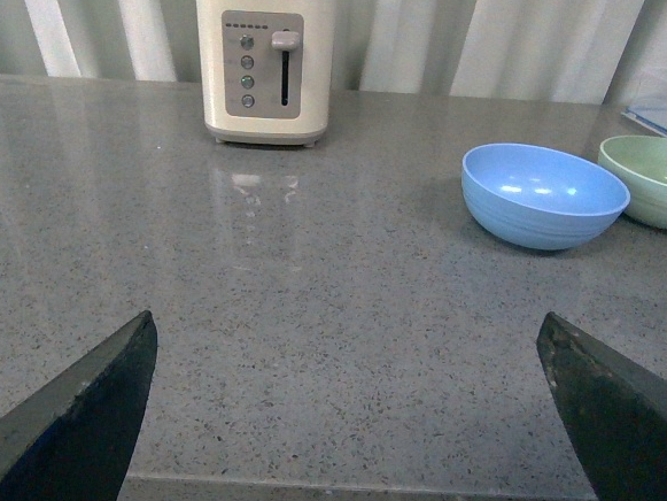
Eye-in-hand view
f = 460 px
Q: my fingertips and the blue bowl @ (528, 216), less than 0.4 meters apart?
A. No
B. Yes
A: B
